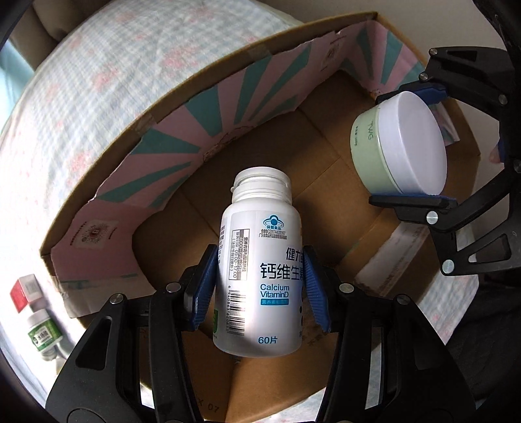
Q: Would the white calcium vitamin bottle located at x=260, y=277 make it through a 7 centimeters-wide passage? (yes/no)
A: Yes.
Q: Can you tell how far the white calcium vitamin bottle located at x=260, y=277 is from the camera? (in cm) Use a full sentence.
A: Along the camera's viewing axis, the white calcium vitamin bottle located at x=260, y=277 is 8.8 centimeters out.
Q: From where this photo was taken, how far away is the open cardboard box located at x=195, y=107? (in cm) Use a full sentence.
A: Measured from the camera, the open cardboard box located at x=195, y=107 is 9.2 centimeters away.
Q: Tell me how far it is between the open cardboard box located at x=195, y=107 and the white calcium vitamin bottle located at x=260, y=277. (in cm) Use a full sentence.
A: The direct distance between the open cardboard box located at x=195, y=107 and the white calcium vitamin bottle located at x=260, y=277 works out to 8.9 centimeters.
